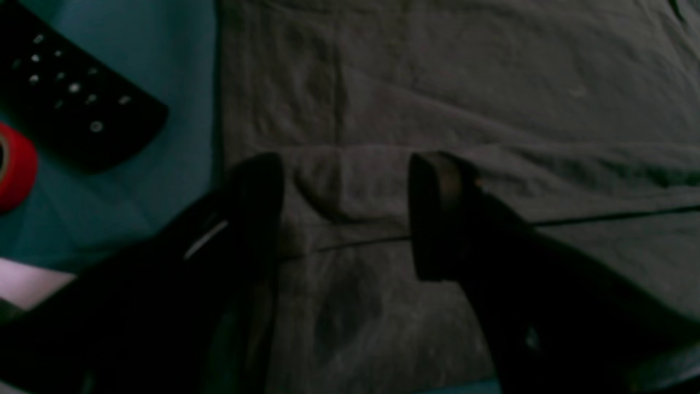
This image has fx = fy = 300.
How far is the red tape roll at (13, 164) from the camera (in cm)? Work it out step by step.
Real span: about 3.7 cm
Edge pixels: (19, 132), (19, 204)
Span in the image = 204 - 132 = 72 px
Depth = focal length * real span / span in the image = 300 * 3.7 / 72 = 15.4 cm
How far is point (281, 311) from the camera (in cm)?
14.5
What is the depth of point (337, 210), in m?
0.152
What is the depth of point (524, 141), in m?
0.183
